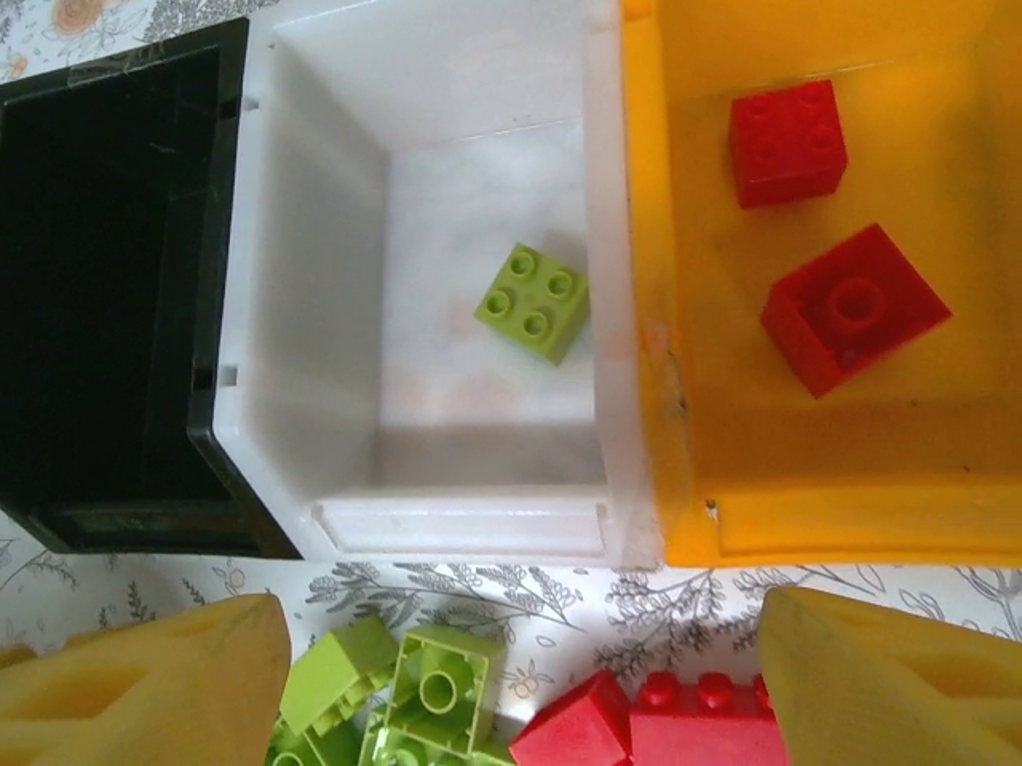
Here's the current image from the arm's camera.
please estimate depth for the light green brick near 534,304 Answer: Estimated at 0.218 m.
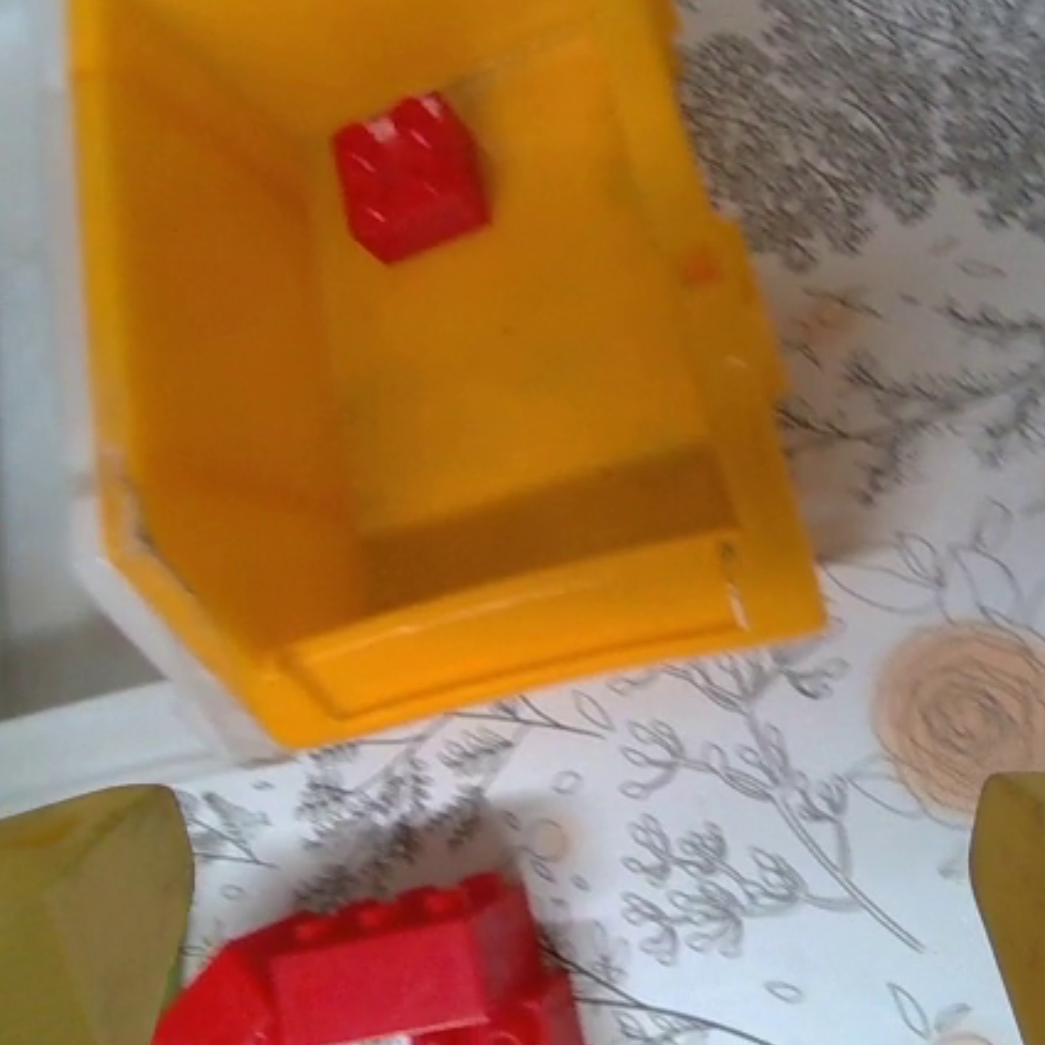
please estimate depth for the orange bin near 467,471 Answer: Estimated at 0.239 m.
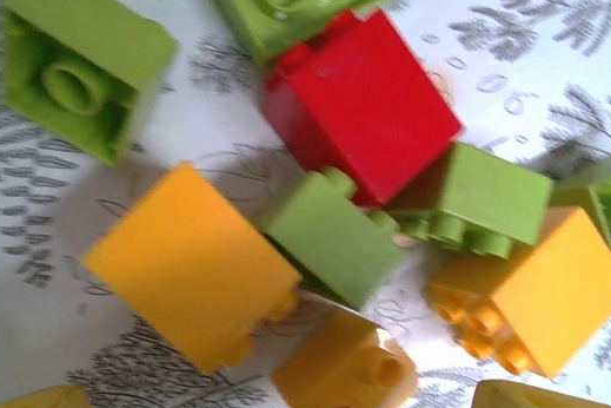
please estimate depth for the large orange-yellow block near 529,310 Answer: Estimated at 0.123 m.
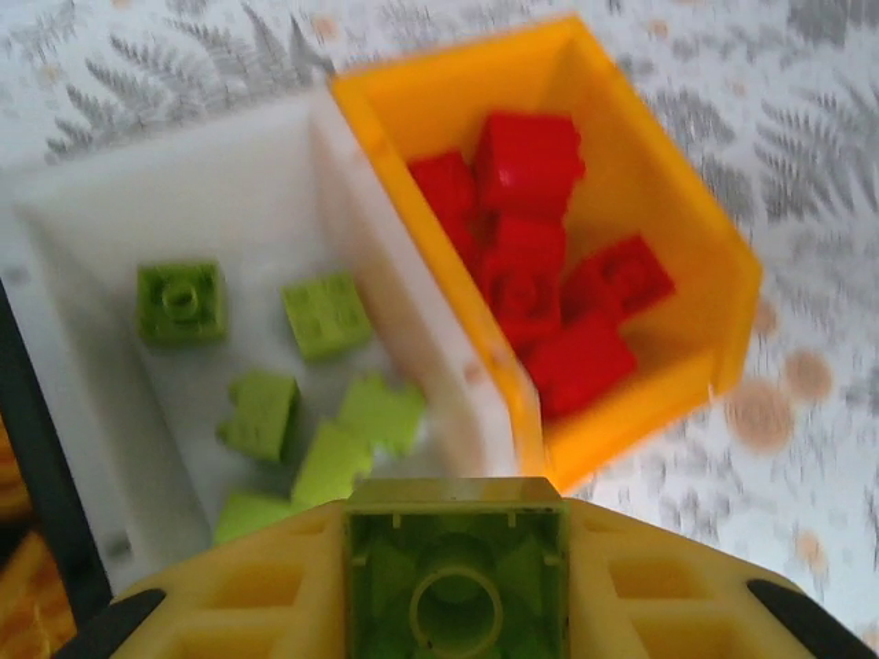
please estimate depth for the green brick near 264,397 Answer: Estimated at 0.203 m.
